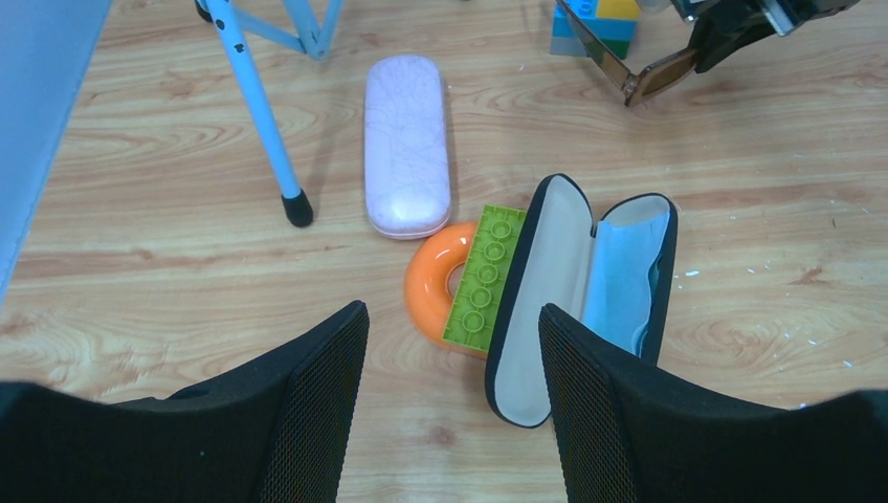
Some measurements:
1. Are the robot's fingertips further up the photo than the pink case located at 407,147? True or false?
False.
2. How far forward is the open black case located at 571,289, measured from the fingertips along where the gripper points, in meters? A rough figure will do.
0.09 m forward.
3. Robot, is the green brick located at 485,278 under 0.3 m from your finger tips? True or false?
True
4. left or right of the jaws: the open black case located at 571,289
Right, as far as I can tell.
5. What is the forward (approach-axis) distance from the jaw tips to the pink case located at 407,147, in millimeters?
Around 185 mm forward.
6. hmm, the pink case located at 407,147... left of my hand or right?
That's left.
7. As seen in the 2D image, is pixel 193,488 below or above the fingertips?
Pixel 193,488 appears below the fingertips in the 2D image.
